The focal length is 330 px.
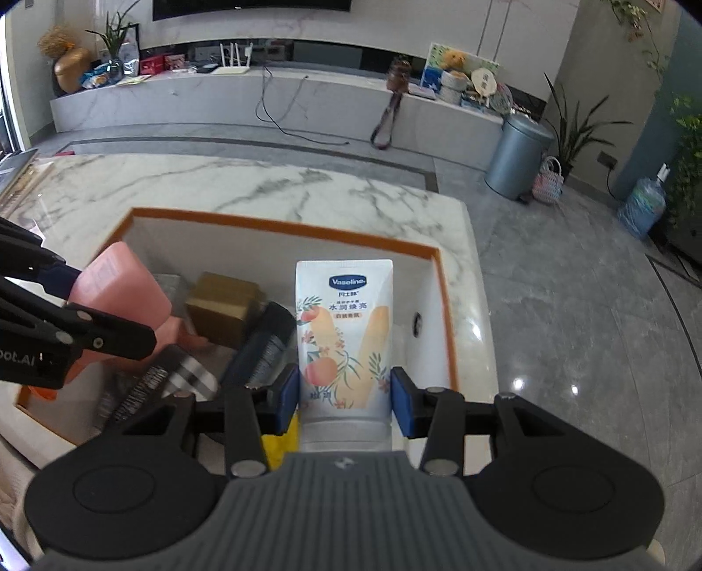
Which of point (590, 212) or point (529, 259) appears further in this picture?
point (590, 212)

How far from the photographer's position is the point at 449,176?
1.523 metres

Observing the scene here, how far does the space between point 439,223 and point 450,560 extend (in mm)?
516

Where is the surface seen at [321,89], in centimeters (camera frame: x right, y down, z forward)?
(-13.4, -105.6, 144.3)

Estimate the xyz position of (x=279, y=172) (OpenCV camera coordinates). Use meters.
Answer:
(-0.121, -0.217, 0.545)

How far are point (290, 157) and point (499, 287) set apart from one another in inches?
42.63

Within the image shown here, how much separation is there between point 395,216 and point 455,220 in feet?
0.351

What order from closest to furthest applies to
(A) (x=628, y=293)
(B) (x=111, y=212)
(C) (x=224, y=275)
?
(C) (x=224, y=275) < (B) (x=111, y=212) < (A) (x=628, y=293)

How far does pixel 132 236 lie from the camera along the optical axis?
27.4cm

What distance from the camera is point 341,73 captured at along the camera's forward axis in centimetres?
155.2

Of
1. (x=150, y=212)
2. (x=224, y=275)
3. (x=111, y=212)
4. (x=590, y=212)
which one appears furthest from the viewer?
(x=590, y=212)

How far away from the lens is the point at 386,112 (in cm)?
149.2

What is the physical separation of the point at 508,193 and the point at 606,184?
109.3cm

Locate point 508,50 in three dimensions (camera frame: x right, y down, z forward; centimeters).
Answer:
(88.7, -134.9, 126.8)

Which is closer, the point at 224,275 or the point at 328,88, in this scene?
the point at 224,275

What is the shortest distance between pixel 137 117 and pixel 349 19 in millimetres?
1450

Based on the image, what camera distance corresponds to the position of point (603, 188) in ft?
5.713

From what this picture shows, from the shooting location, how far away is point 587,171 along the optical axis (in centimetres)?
170.0

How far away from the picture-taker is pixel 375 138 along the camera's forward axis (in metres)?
1.613

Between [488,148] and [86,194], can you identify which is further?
[488,148]

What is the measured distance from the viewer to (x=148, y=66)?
1.481 metres

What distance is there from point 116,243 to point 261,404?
0.393 feet

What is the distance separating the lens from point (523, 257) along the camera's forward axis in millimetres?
1184
